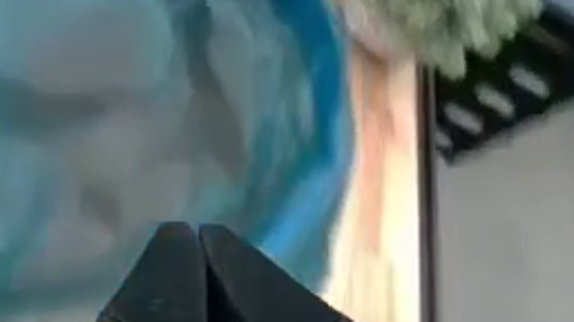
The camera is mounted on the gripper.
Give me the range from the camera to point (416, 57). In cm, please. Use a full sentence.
Along the camera's viewing axis, point (416, 57) is 59.4 cm out.

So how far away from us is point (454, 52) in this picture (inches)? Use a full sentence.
The z-distance from the camera to point (454, 52) is 22.7 in.

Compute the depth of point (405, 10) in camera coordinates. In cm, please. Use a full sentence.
The depth of point (405, 10) is 55.0 cm.

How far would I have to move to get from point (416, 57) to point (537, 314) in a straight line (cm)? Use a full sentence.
From point (416, 57) to point (537, 314) it is 139.2 cm.

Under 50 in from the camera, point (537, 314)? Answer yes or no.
No.

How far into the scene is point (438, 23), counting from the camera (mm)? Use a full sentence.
Seen from the camera, point (438, 23) lies at a depth of 557 mm.

